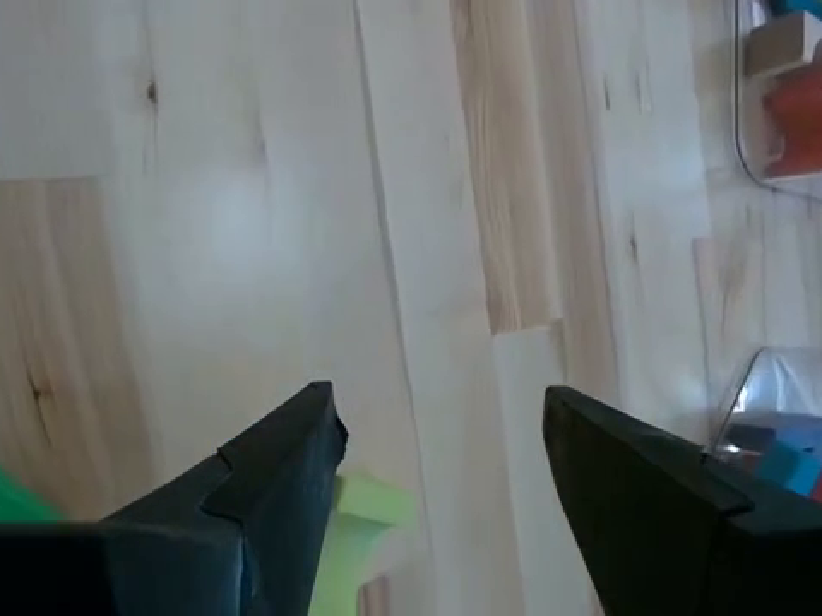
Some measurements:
> how far sideways is the blue block @ 786,467 from the tool tip
It's 195 mm to the right.
> Would a 80 mm advance of the TCP along its approach vector fall short of the blue block @ 786,467?
yes
> In the gripper's camera frame: up or down to point at the blue block @ 786,467?
Direction: down.
